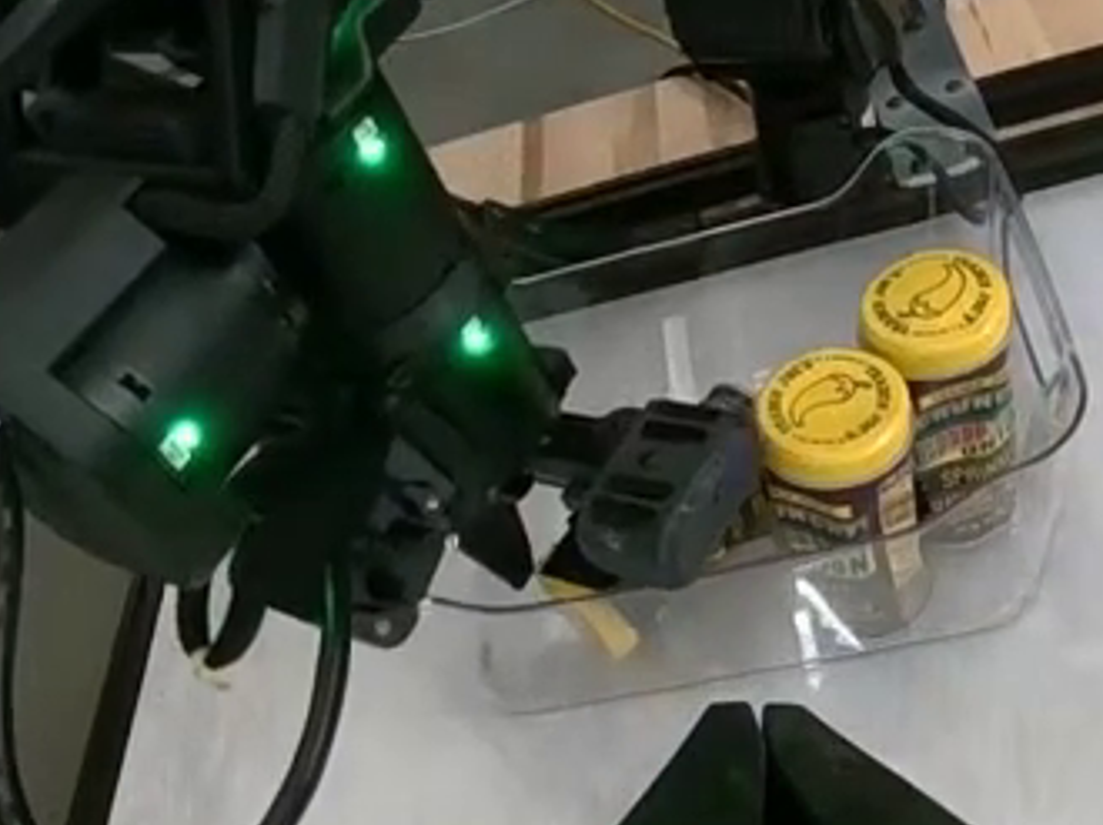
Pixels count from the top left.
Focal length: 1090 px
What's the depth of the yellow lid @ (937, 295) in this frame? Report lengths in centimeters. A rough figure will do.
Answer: 36 cm
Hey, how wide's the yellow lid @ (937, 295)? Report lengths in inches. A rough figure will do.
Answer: 2 in
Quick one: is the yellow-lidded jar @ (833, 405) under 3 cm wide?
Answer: nope
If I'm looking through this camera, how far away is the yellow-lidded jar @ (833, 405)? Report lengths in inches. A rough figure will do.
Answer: 14 in
